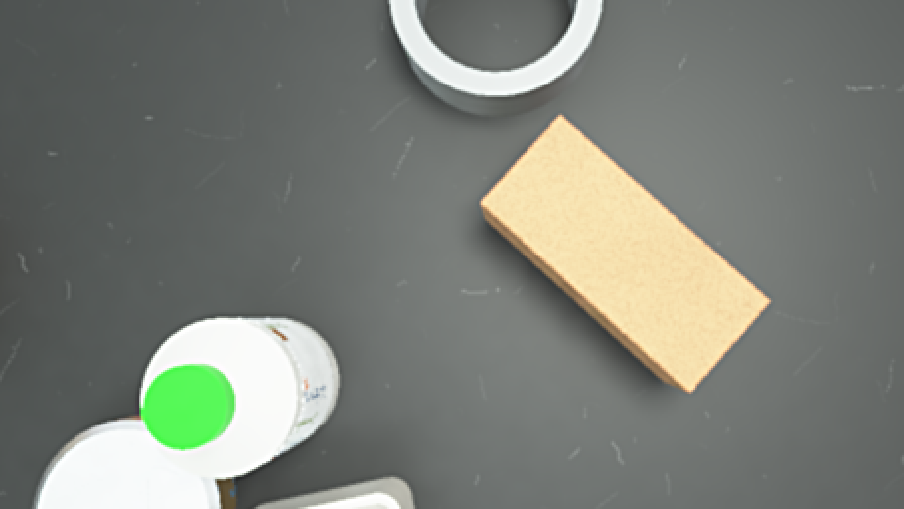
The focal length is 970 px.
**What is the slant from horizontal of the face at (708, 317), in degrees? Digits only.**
0

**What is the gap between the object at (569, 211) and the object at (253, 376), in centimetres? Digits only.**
9.9

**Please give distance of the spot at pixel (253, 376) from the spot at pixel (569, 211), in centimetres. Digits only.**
14.4

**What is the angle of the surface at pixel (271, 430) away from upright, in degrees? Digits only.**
34

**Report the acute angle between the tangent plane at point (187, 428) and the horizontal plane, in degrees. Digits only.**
0

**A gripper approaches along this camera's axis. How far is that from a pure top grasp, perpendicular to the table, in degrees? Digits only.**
5

